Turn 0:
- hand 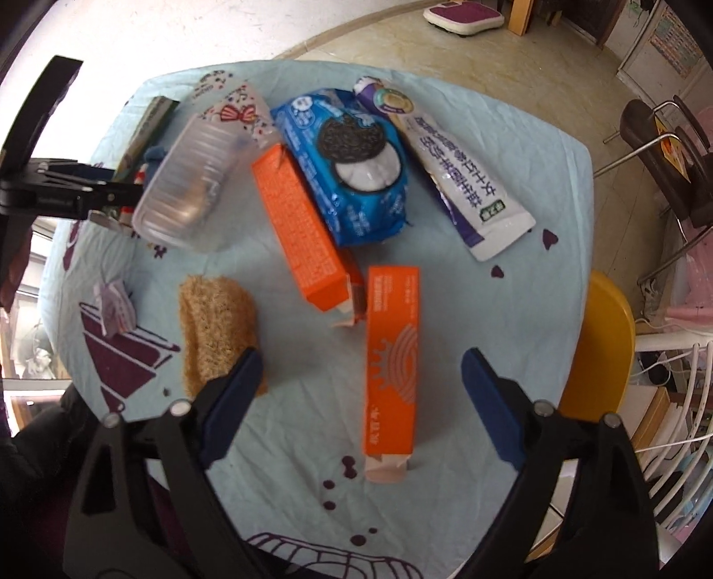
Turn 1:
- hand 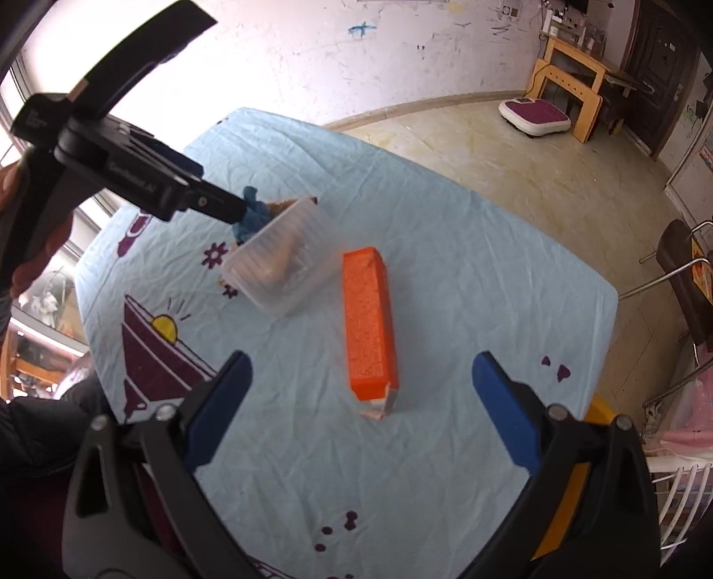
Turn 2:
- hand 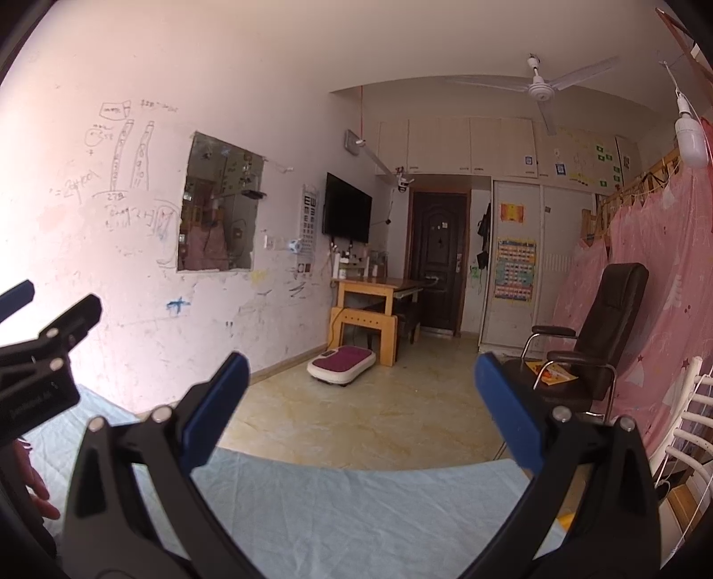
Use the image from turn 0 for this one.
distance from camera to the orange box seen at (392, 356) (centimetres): 11.6
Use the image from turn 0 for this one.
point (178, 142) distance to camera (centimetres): 11.0
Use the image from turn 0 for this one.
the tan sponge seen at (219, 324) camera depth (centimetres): 11.7
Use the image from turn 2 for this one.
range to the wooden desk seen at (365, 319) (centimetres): 243.1
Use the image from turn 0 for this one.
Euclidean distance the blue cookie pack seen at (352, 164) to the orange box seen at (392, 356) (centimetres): 9.0
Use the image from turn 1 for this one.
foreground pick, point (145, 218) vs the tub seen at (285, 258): tub seen at (285, 258)
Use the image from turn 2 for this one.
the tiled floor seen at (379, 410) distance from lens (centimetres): 158.3
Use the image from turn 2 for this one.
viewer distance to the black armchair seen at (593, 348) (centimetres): 94.5
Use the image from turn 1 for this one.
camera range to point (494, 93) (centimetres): 156.6
